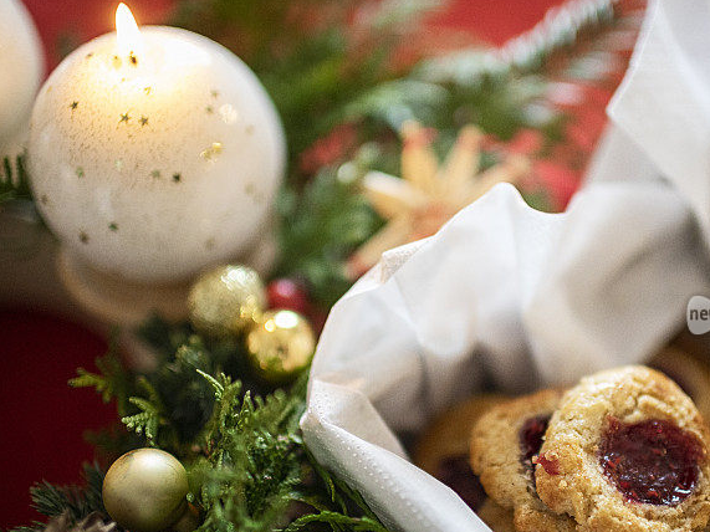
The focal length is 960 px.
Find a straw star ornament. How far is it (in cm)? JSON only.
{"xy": [428, 190], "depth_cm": 36.0}
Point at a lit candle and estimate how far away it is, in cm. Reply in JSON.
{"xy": [154, 157], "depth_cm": 28.0}
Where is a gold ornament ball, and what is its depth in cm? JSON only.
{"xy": [146, 490], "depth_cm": 25.4}
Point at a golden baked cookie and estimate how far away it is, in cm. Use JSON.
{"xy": [632, 470], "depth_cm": 26.4}
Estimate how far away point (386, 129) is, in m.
0.41
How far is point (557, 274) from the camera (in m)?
0.31
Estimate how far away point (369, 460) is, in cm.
26.3
